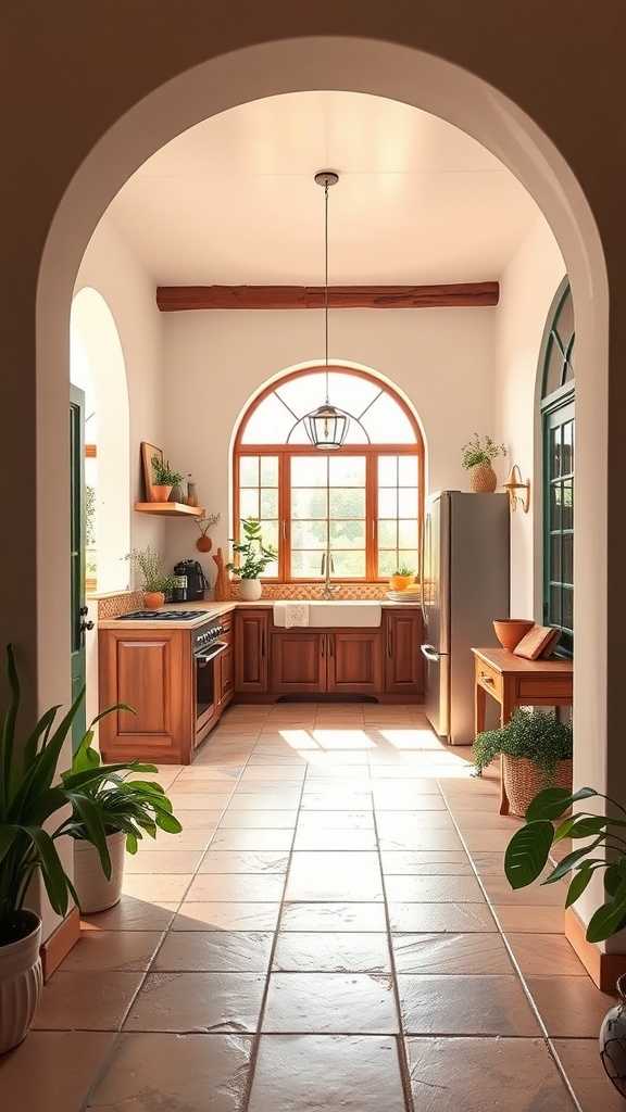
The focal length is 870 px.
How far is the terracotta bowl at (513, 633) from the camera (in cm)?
482.4
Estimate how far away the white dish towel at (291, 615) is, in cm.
671.5
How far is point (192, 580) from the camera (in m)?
7.004
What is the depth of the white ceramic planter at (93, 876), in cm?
298.6
